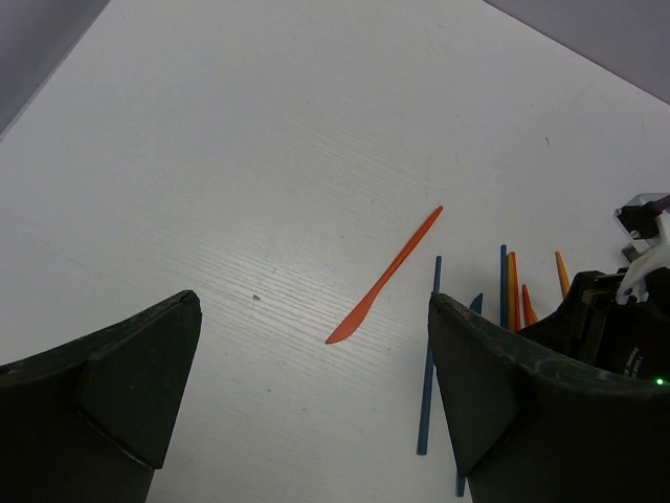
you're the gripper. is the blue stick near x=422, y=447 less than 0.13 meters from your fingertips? No
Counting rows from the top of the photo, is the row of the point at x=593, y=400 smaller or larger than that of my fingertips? Larger
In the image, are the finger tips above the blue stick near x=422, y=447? Yes
